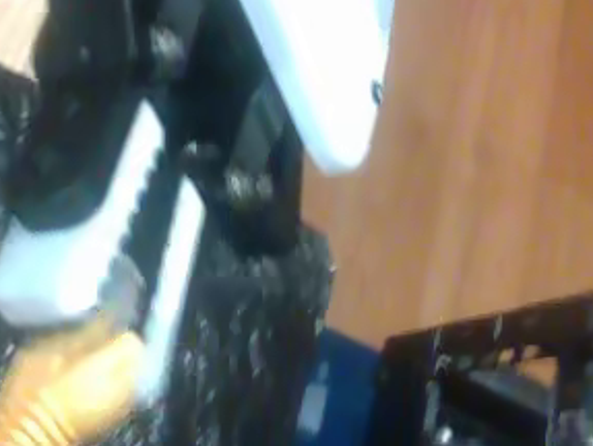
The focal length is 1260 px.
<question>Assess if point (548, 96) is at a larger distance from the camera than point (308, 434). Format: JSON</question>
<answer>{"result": true}</answer>
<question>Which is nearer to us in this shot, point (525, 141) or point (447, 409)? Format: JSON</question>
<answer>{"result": "point (447, 409)"}</answer>
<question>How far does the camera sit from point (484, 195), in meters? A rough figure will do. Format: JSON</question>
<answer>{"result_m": 1.9}</answer>
